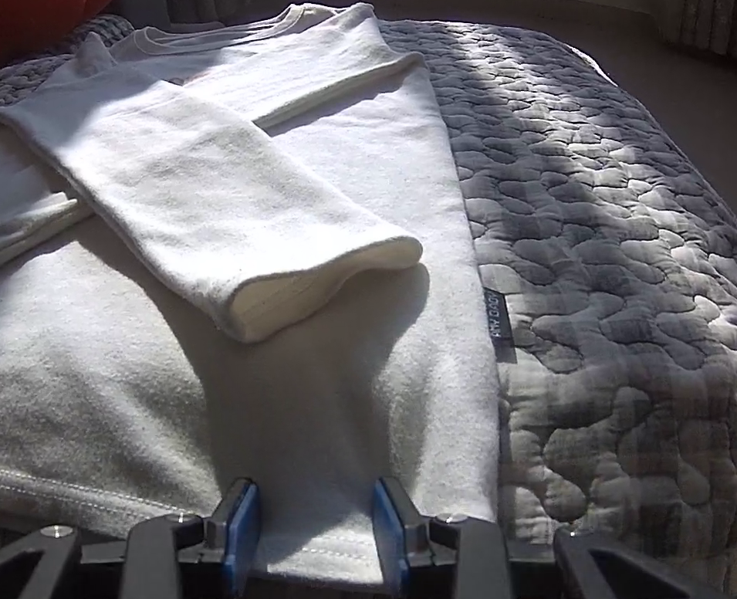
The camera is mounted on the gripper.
Distance from the spot at pixel (408, 360) to the quilted grey bedspread at (620, 245) in centimeters? Round it.
about 12 centimetres
Relative to the camera, is the white long-sleeved shirt at (126, 337) farther off than the quilted grey bedspread at (620, 245)? Return a boolean.
false
Q: distance between the white long-sleeved shirt at (126, 337) and the spot at pixel (723, 323) in centimeters? Round it.
about 23 centimetres
Camera distance of the spot at pixel (650, 472) in centimeters? Round it.
about 16 centimetres
